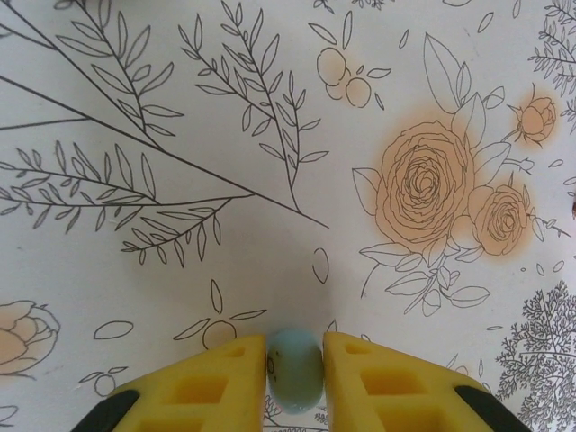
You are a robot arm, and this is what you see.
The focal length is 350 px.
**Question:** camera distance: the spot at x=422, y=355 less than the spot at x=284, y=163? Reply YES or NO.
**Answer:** NO.

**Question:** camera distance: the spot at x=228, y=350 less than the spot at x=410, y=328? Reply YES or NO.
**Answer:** YES.

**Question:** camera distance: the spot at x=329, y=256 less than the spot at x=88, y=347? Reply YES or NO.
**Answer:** NO.

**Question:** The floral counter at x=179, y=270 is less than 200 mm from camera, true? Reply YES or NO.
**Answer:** YES.

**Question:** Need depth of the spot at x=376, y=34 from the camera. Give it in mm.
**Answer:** 97 mm.

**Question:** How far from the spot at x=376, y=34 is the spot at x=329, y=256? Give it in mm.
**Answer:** 64 mm.

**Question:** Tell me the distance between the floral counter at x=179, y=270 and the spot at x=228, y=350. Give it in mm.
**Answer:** 22 mm.

